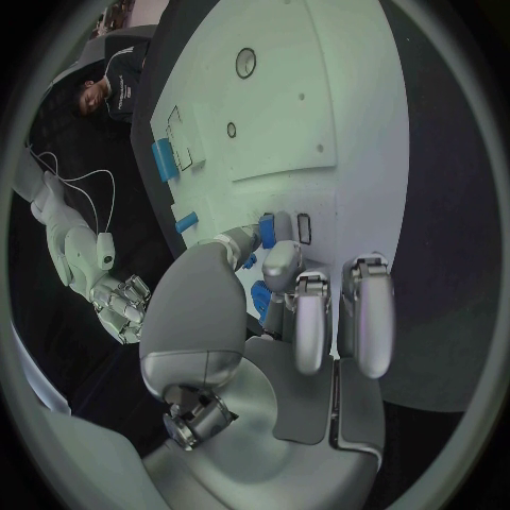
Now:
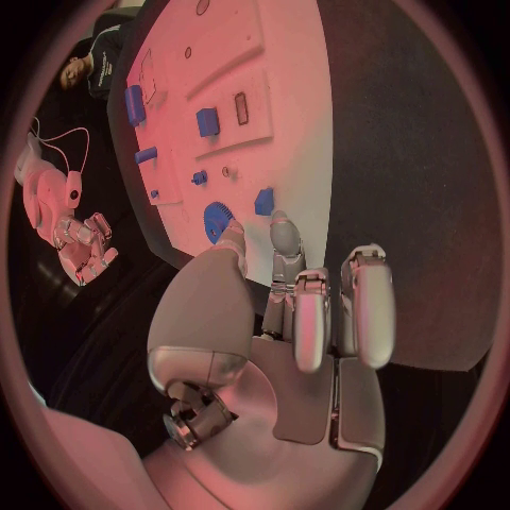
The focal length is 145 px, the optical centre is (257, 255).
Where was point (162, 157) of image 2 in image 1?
[202, 224]
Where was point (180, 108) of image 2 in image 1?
[223, 186]
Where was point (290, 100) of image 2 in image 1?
[356, 230]
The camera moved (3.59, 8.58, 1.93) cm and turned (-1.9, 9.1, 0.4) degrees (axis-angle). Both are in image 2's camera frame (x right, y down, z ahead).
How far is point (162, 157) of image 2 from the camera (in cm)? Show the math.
Match in image 1: (202, 224)
Lens distortion: too large to triangulate
Depth by eye ~ 19.4 cm
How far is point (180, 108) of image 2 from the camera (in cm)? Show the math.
Match in image 1: (223, 186)
Lens distortion: too large to triangulate
Depth by eye ~ 14.3 cm
